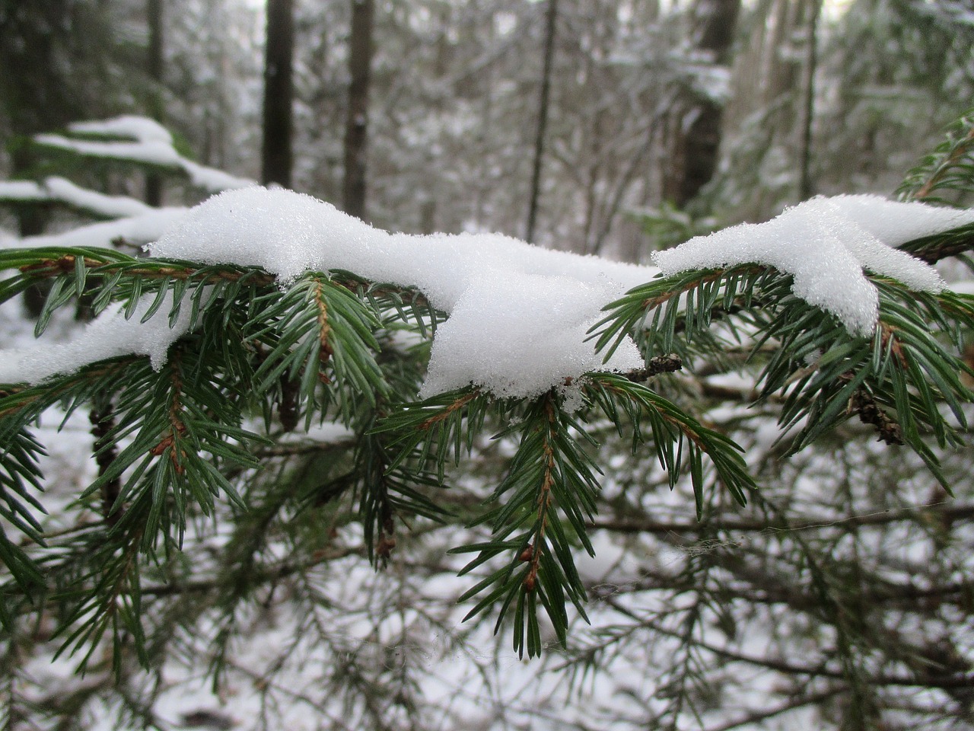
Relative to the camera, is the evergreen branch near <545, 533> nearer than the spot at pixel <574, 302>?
Yes.
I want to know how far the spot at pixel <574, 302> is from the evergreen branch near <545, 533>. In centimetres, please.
Roughly 8 cm.
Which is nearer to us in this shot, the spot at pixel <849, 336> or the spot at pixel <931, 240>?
Pretty sure it's the spot at pixel <849, 336>.
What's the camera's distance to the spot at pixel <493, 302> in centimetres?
Approximately 21 cm.
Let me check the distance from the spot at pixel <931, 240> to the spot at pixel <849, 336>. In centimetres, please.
They're about 9 cm apart.
